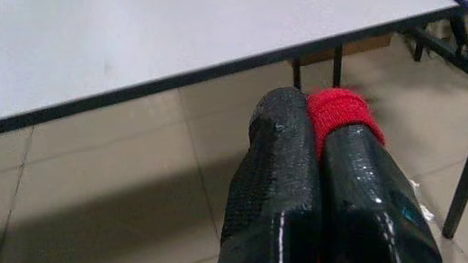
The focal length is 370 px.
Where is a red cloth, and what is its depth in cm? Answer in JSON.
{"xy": [336, 107], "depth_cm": 7.9}
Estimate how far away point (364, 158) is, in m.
0.07
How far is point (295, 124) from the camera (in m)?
0.07
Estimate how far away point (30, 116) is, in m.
0.31
